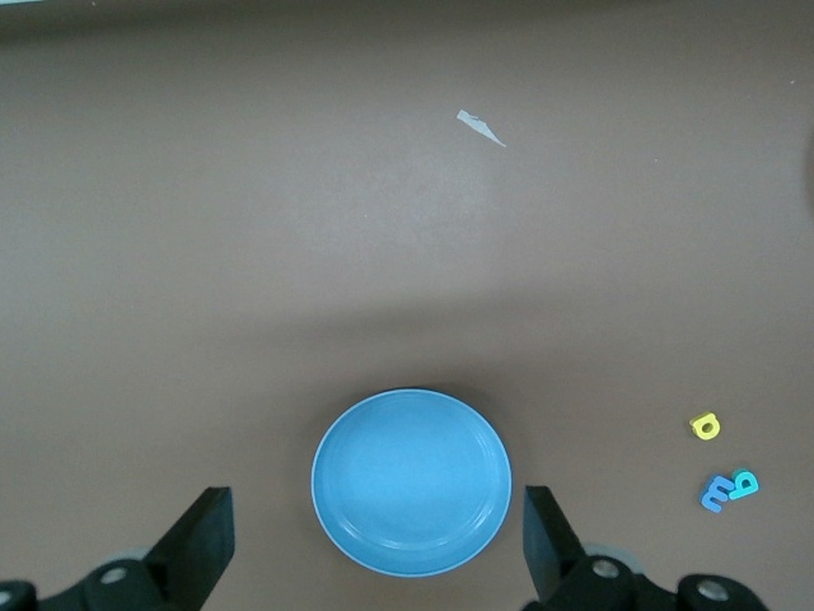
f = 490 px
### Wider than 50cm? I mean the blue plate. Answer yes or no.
no

